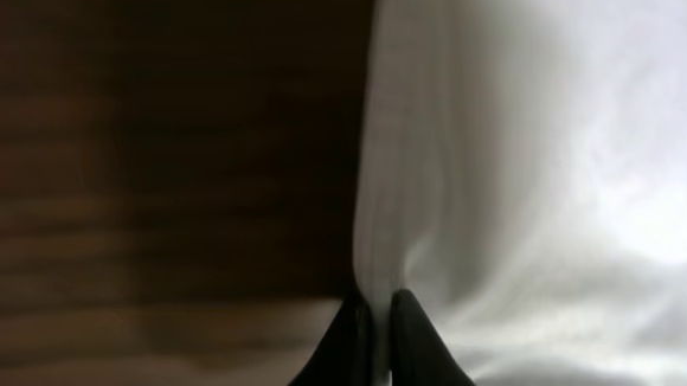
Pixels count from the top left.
What's the sideways correction so the jaws line up with the white garment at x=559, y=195?
1: 51 millimetres right
2: 51 millimetres left
1
wrist cam: the white garment above or below the jaws' center line, how far
Use mm. No need to be exact.
19 millimetres up
fingertips to the white garment, forward component along the approach axis only?
1: 73 millimetres
2: 24 millimetres
3: 42 millimetres
4: 128 millimetres
2
